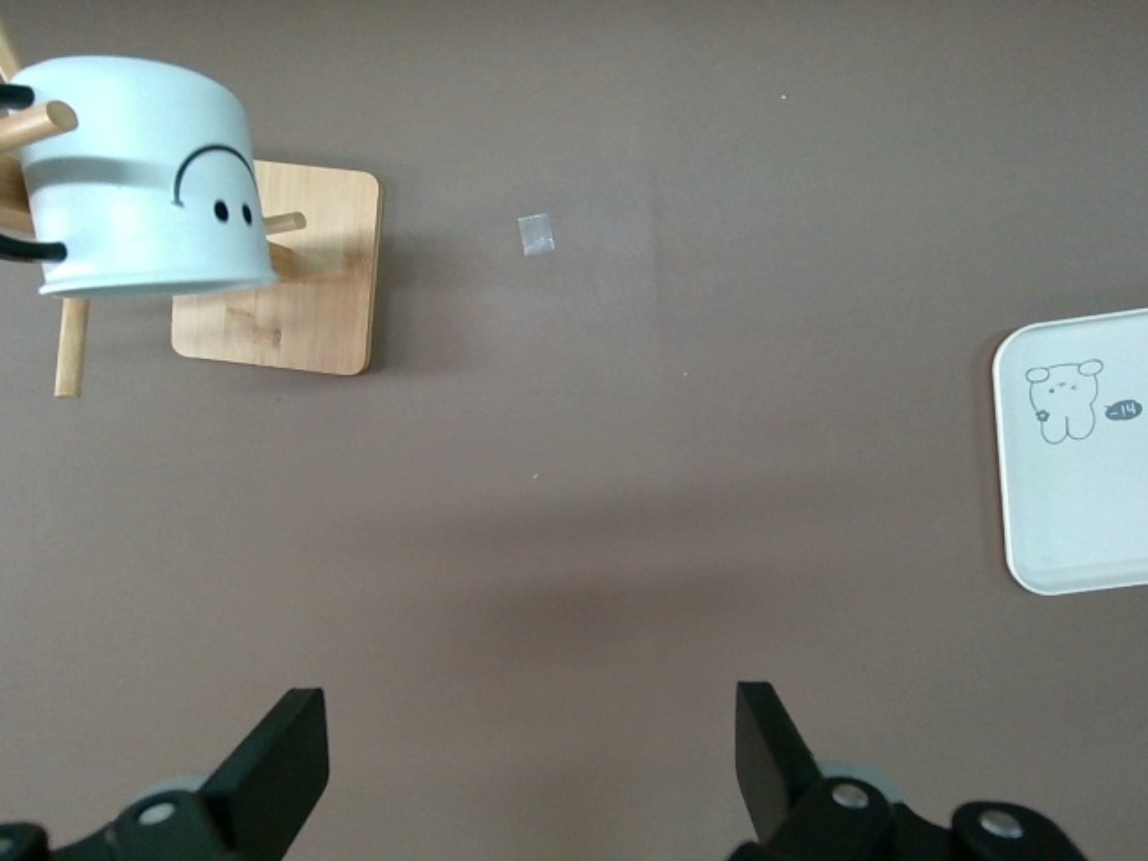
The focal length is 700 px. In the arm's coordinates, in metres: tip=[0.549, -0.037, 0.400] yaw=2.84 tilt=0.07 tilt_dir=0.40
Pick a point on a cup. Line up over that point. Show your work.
Cup: pixel (140, 196)
Where the gripper would land: (593, 450)
Error right in the picture ≈ -0.165 m
Error up in the picture ≈ 0.146 m
Picture right, in the arm's axes = (cos(yaw), sin(yaw)) = (cos(2.84), sin(2.84)) = (-0.955, 0.297)
Picture up, in the arm's axes = (-sin(yaw), cos(yaw)) = (-0.297, -0.955)
Move = error right × picture right + error up × picture up = -0.165 × (-0.955, 0.297) + 0.146 × (-0.297, -0.955) = (0.114, -0.188) m
Target = tip + move = (0.549, -0.037) + (0.114, -0.188) = (0.663, -0.225) m
Distance to move = √(0.114² + (-0.188)²) = 0.220 m
Lined up before the move (within 0.02 m)? 0.220 ≥ 0.02, so no
